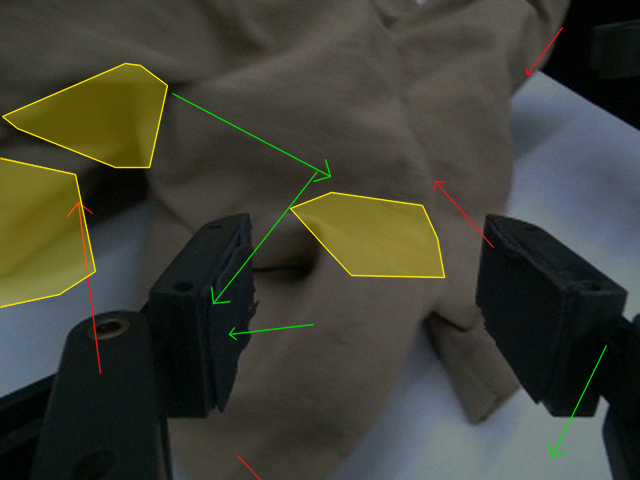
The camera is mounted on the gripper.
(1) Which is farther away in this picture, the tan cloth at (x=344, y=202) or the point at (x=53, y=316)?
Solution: the tan cloth at (x=344, y=202)
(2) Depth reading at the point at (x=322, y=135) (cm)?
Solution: 18.8 centimetres
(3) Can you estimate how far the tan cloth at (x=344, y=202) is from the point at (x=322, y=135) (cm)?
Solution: 3.3 centimetres
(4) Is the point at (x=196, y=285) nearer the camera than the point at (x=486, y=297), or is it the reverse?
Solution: the point at (x=196, y=285)
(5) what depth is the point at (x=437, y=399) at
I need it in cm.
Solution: 18.2 centimetres
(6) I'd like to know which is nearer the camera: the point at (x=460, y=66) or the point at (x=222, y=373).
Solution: the point at (x=222, y=373)
